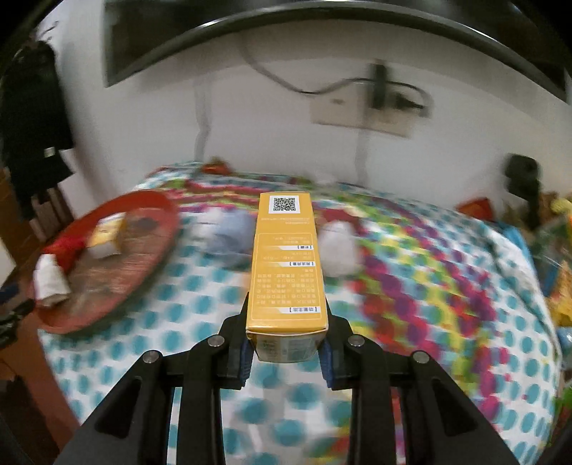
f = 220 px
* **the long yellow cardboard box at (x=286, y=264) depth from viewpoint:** 10 cm
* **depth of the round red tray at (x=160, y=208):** 33 cm
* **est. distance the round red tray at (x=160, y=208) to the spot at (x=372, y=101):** 37 cm
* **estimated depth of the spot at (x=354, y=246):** 20 cm
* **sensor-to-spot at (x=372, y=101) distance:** 23 cm
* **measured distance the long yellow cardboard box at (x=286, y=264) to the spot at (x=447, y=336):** 17 cm
